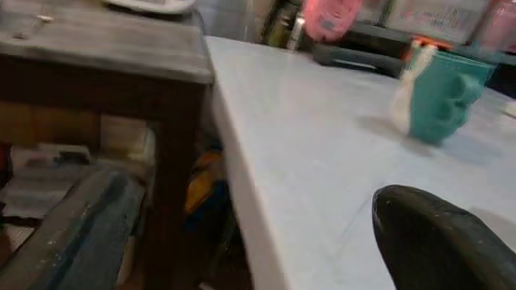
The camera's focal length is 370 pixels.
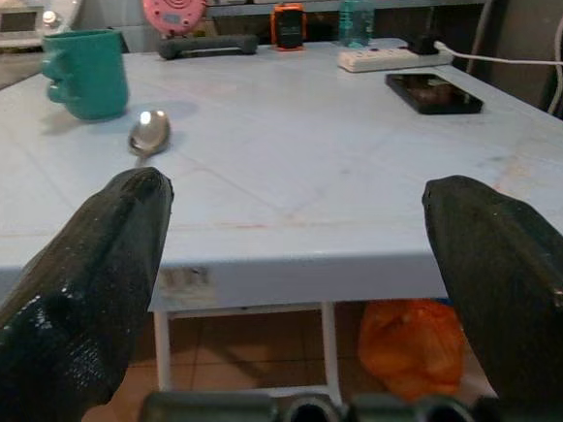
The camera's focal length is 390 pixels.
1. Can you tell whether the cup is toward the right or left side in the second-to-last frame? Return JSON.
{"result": "right"}
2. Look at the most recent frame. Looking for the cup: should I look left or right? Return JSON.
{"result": "left"}
